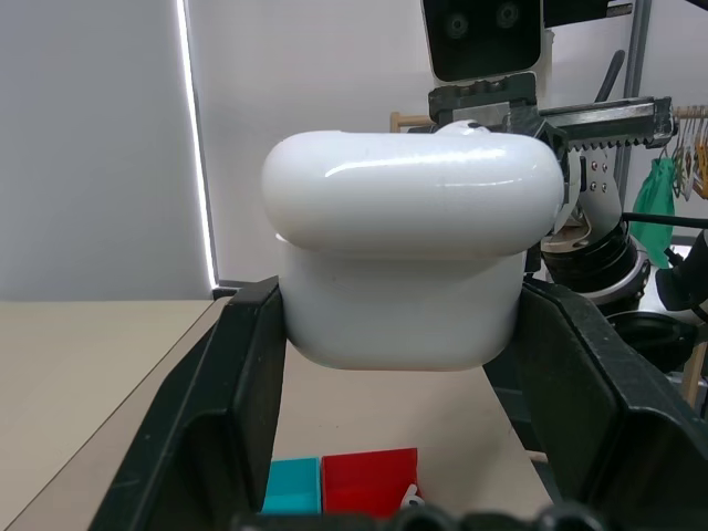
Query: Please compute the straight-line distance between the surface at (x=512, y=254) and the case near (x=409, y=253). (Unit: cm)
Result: 1.9 centimetres
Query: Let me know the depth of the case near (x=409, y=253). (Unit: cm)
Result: 7.6 centimetres
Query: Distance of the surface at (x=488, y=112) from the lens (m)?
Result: 0.146 metres
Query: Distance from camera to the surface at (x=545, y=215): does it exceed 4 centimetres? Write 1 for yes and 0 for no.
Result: 1
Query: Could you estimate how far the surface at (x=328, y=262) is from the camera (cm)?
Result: 8.4 centimetres
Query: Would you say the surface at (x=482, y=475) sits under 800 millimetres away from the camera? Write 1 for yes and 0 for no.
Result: 1
